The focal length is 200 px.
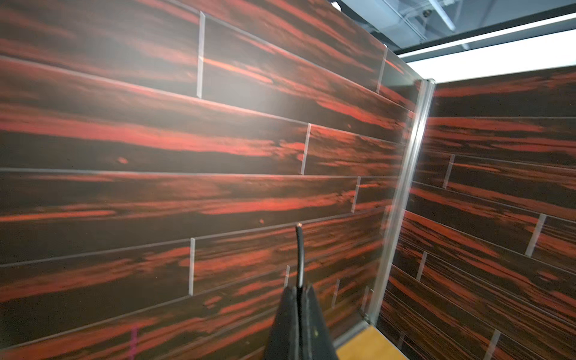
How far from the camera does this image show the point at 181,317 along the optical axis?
1.273 feet

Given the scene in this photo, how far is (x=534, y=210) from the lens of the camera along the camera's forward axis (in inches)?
20.65

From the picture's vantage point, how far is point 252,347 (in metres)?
0.521

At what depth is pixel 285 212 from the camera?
1.556 feet

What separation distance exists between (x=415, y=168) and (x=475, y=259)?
1.059 feet

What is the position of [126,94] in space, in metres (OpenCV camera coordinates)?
(-0.229, -0.111, 0.269)

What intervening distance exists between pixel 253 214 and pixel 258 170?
88mm

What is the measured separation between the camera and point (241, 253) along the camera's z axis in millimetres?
431

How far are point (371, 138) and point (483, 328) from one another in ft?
2.090

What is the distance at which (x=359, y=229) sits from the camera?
688 mm

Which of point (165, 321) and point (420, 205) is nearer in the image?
point (165, 321)

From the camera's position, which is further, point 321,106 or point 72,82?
point 321,106

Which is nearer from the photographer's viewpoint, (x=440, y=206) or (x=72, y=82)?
(x=72, y=82)

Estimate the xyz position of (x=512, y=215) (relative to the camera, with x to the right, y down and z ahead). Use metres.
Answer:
(0.595, 0.082, 0.557)

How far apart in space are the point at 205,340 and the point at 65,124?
0.432 m

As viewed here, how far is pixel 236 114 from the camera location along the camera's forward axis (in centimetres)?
35.4

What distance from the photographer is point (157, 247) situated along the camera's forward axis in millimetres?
335

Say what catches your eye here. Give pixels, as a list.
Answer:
- black cable [299,249]
